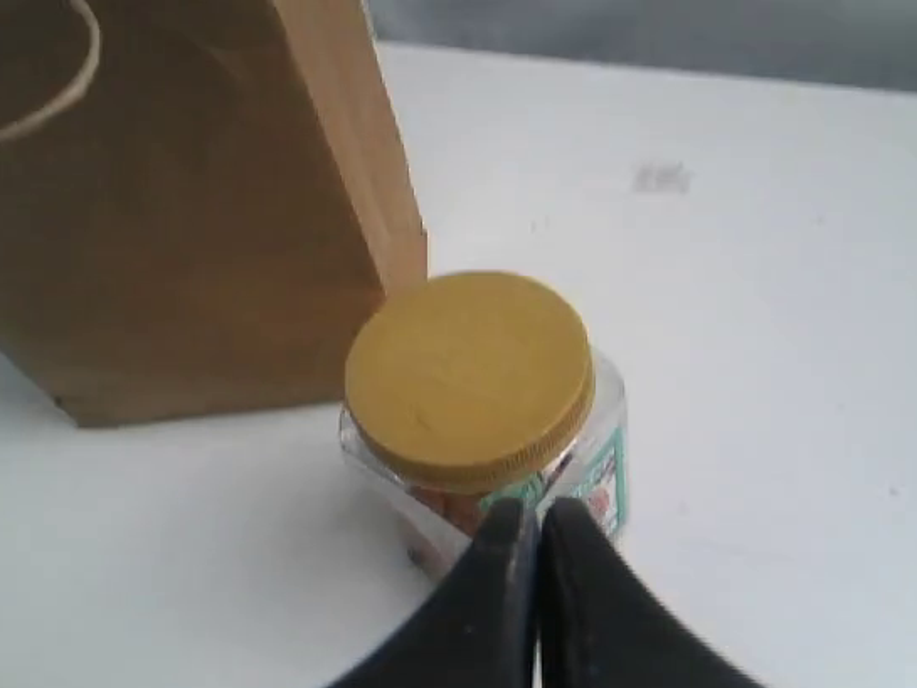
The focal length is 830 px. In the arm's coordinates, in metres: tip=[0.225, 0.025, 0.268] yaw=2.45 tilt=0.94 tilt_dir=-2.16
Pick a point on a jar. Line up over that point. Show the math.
Jar: pixel (480, 412)
Where the gripper would land: below the image
Error right in the image ≈ -0.033 m
Error up in the image ≈ 0.110 m
Image right, in the arm's axes = (cos(yaw), sin(yaw)) = (cos(2.45), sin(2.45)) = (-0.770, 0.638)
Image up, in the arm's axes = (-sin(yaw), cos(yaw)) = (-0.638, -0.770)
Move = error right × image right + error up × image up = -0.033 × (-0.770, 0.638) + 0.110 × (-0.638, -0.770) = (-0.045, -0.106) m
New position = tip + move = (0.225, 0.025) + (-0.045, -0.106) = (0.180, -0.081) m
Length of the move = √((-0.045)² + (-0.106)²) = 0.115 m
Lined up already (within 0.02 m)? 0.115 ≥ 0.02, so no
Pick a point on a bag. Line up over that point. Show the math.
Bag: pixel (194, 202)
Where the gripper would land: below the image
Error right in the image ≈ -0.166 m
Error up in the image ≈ 0.225 m
Image right, in the arm's axes = (cos(yaw), sin(yaw)) = (cos(2.45), sin(2.45)) = (-0.770, 0.638)
Image up, in the arm's axes = (-sin(yaw), cos(yaw)) = (-0.638, -0.770)
Move = error right × image right + error up × image up = -0.166 × (-0.770, 0.638) + 0.225 × (-0.638, -0.770) = (-0.016, -0.279) m
New position = tip + move = (0.225, 0.025) + (-0.016, -0.279) = (0.209, -0.254) m
Length of the move = √((-0.016)² + (-0.279)²) = 0.279 m
Lined up already (within 0.02 m)? 0.279 ≥ 0.02, so no
